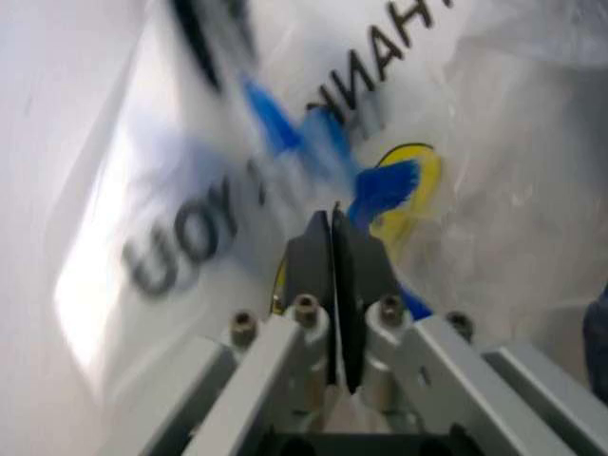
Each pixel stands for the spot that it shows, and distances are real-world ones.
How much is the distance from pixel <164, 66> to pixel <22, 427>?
They're about 20.5 cm apart.

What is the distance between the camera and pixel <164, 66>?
Approximately 20.3 cm.

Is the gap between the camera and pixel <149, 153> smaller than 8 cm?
no

